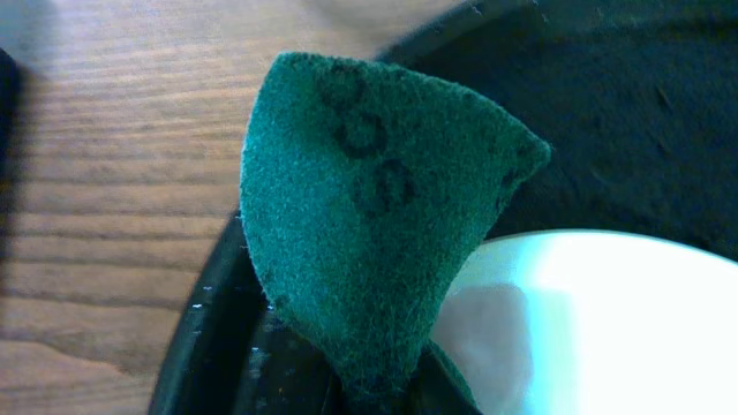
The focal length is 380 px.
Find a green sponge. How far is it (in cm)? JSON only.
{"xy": [390, 159], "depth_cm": 6.7}
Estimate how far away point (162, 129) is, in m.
0.153
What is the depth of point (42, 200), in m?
0.149
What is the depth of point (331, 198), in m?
0.067
